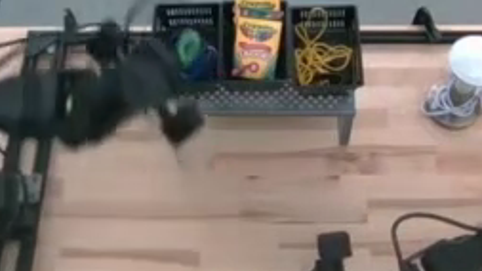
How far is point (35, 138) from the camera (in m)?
0.688
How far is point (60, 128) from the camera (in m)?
0.673
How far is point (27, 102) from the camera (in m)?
0.671
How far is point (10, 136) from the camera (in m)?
0.685
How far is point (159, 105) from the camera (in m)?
0.812
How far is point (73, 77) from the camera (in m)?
0.713
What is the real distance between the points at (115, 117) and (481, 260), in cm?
46.6
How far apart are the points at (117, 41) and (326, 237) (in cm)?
38.8
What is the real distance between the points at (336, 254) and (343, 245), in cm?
2.8
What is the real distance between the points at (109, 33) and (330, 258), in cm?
42.4
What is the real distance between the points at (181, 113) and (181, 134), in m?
0.030
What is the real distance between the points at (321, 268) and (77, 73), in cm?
42.3
